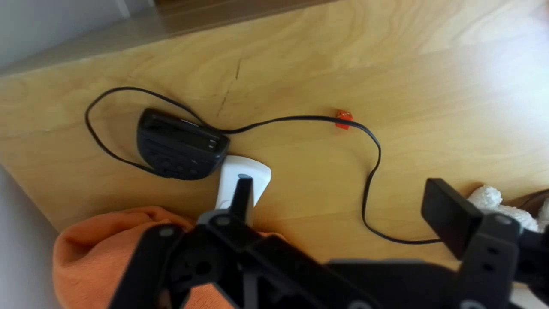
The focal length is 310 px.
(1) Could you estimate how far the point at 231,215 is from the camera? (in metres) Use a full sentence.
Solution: The distance from the camera to the point at 231,215 is 0.120 m.
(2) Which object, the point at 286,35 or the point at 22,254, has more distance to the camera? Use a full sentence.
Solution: Of the point at 286,35 and the point at 22,254, the one farther from the camera is the point at 22,254.
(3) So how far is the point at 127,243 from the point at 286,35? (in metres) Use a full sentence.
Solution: The estimated distance from the point at 286,35 to the point at 127,243 is 0.279 m.
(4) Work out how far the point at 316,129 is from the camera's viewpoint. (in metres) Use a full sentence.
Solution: In this image, the depth of the point at 316,129 is roughly 0.370 m.
